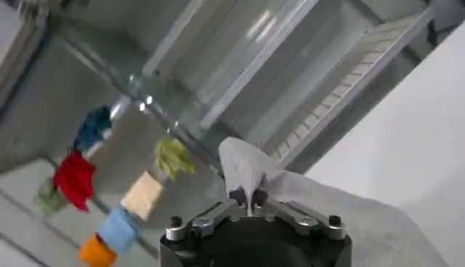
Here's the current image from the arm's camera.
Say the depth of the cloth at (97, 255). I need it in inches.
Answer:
48.9 in.
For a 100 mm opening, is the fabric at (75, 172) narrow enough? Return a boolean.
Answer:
False
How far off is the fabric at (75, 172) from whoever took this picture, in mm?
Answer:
1148 mm.
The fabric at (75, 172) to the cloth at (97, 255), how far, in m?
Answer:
0.464 m.
